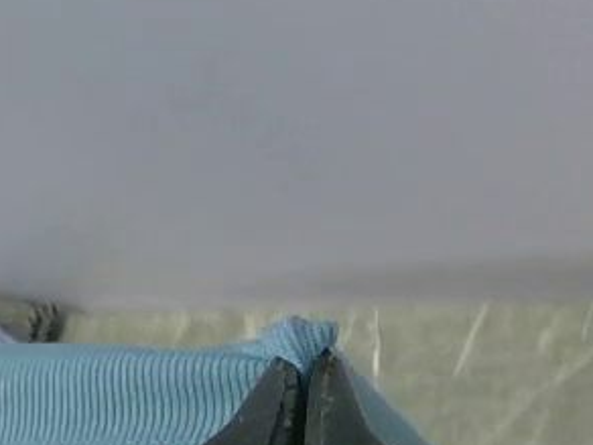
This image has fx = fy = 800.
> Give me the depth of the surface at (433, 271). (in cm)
Estimated at 58.8 cm.
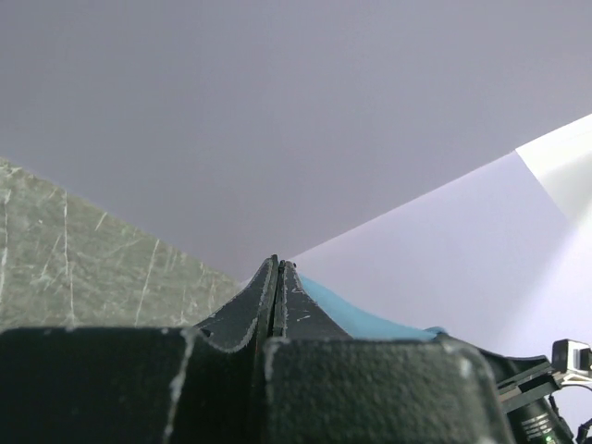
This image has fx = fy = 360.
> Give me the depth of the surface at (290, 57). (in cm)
Estimated at 59.8 cm.
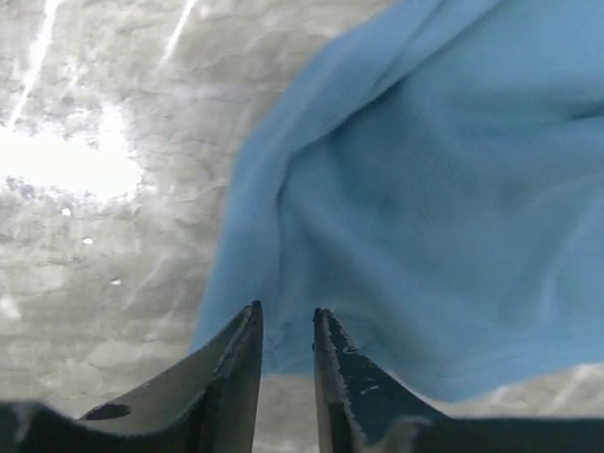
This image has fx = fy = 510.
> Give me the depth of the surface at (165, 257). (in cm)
Estimated at 16.5 cm.
